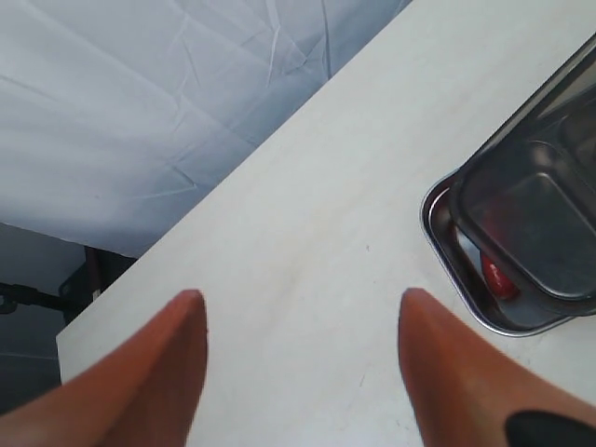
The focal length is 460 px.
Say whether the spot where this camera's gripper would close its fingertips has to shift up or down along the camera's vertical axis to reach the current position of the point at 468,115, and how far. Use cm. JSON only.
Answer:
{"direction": "up", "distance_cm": 12.6}

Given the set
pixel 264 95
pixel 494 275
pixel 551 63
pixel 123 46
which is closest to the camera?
pixel 494 275

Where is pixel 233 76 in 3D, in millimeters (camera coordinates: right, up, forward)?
(-88, 176, 643)

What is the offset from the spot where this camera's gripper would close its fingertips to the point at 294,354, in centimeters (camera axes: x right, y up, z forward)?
(-0.4, -13.5, 38.6)

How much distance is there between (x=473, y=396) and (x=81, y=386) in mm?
63

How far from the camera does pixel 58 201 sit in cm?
67.4

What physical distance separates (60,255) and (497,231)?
2.808 feet

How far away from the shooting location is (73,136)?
0.60 m

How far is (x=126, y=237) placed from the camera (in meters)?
0.80

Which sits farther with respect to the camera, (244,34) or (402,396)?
(244,34)

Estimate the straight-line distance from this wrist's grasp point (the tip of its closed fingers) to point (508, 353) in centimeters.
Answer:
34.6

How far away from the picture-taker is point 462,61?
53.0cm

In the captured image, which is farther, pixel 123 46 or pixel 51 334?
pixel 51 334

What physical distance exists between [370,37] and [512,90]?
0.28 metres

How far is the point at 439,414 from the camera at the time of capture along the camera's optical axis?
0.09 metres

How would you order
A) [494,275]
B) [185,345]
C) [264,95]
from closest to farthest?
1. [185,345]
2. [494,275]
3. [264,95]

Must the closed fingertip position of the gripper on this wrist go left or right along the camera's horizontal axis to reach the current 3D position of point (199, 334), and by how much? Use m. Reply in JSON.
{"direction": "left", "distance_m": 0.025}

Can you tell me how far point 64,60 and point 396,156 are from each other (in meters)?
0.40

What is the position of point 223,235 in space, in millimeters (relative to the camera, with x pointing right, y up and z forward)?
(-100, -45, 632)

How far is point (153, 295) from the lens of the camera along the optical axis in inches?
26.06

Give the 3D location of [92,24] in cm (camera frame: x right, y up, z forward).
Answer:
(-22.6, 19.7, 51.4)

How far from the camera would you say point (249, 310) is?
0.56 m

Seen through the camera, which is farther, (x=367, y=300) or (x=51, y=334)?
(x=51, y=334)

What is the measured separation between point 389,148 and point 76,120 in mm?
396

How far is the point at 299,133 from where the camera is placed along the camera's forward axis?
627 mm

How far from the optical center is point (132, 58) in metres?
0.56

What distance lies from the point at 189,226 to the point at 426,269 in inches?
14.20
